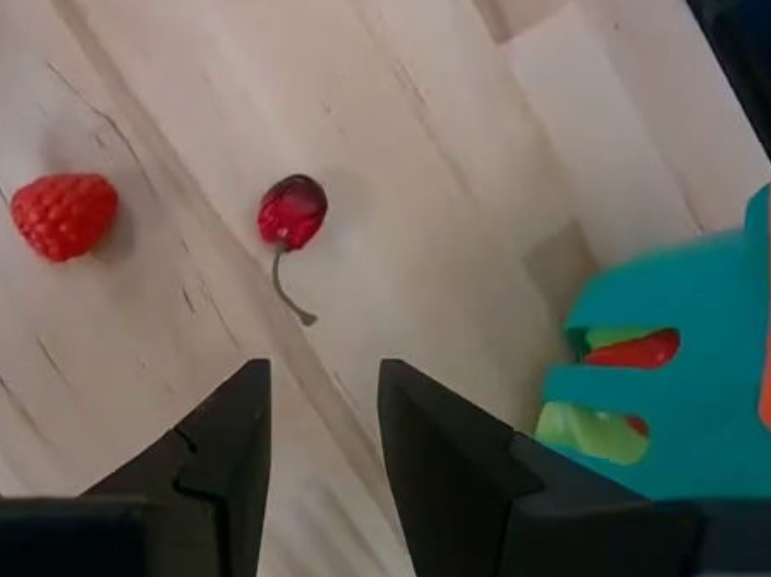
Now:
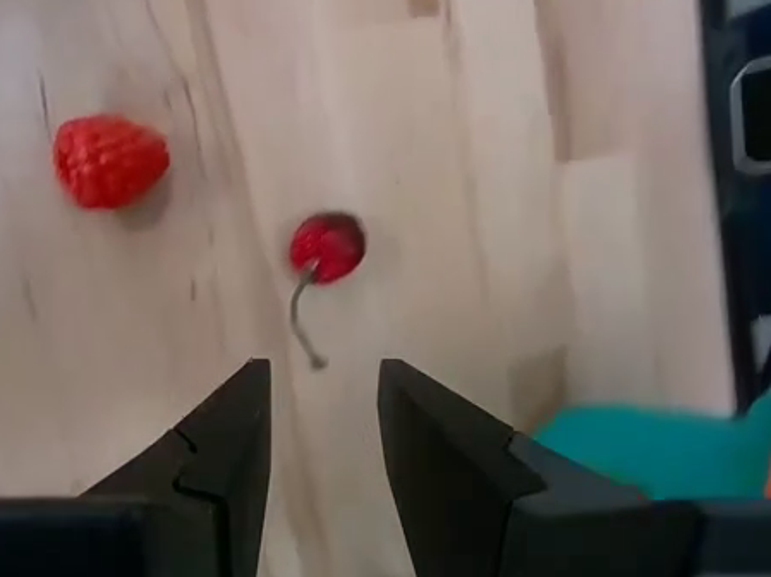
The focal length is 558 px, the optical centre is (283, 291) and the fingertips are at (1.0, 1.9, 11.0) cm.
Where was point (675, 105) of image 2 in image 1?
out of view
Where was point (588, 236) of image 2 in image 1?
[559, 101]
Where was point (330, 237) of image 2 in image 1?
[287, 205]
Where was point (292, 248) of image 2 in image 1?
[260, 227]
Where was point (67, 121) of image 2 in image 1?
[14, 194]
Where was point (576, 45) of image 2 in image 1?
out of view
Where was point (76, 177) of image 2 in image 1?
[37, 239]
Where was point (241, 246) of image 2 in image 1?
[215, 243]
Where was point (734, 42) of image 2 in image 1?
out of view
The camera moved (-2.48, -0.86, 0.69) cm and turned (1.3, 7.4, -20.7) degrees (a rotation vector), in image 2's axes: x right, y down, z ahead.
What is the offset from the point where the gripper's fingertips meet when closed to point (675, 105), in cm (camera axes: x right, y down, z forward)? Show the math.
Match in image 1: out of view, so can't triangulate
Depth ≈ 23.6 cm
Right of the camera ≈ 16.8 cm
Down from the camera ≈ -8.0 cm
From the fingertips = (right, down, depth) − fingertips = (16.8, -8.0, 23.6) − (1.0, 1.9, 11.0) = (15.8, -9.9, 12.6) cm
Is that point where the fingertips would close? no
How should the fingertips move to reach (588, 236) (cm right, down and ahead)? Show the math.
Match in image 1: (559, 101)
Lens distortion: small
Without the rotation = (559, 101) rotated by (-1.3, -7.4, 20.7) degrees = (517, 216)
Parallax in x = 517 − 588 = -71 px
Pixels from centre = 517 − 283 = 234 px
Depth = (focal length × move right − pixels from centre × move ahead) ÷ parallax = (558 × (-2.48) − 234 × 0.69) ÷ (-71) = (-1383.84 − 161.46) ÷ (-71) = -1545.3 ÷ (-71) = 21.8 cm
Right of the camera ≈ 12.1 cm
Down from the camera ≈ -2.2 cm
From the fingertips = (right, down, depth) − fingertips = (12.1, -2.2, 21.8) − (1.0, 1.9, 11.0) = (11.1, -4.1, 10.8) cm
Is that point where the fingertips would close? no
